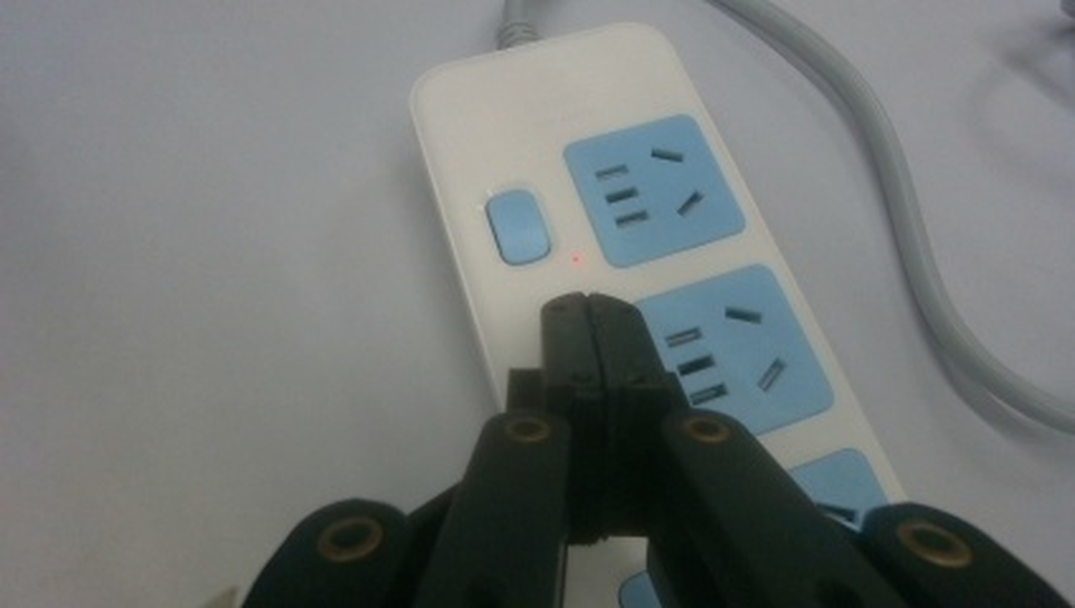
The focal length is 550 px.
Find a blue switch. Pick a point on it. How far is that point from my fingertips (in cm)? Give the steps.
Where the fingertips would meet: pixel (580, 336), depth ≈ 11.2 cm
Blue switch: pixel (521, 226), depth ≈ 12.4 cm
Ahead = object depth − fingertip depth = 12.4 − 11.2 = 1.2 cm
Right of the fingertips ≈ -1.2 cm
Down from the fingertips ≈ -2.4 cm
Total distance = √(ahead² + right² + down²) = √(1.2² + (-1.2)² + (-2.4)²) = 2.9 cm
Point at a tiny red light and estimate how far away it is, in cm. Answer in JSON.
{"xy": [576, 257], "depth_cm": 12.2}
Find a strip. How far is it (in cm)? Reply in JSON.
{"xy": [533, 115], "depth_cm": 13.4}
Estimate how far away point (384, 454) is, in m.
0.134
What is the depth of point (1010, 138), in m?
0.173
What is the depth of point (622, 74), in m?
0.139
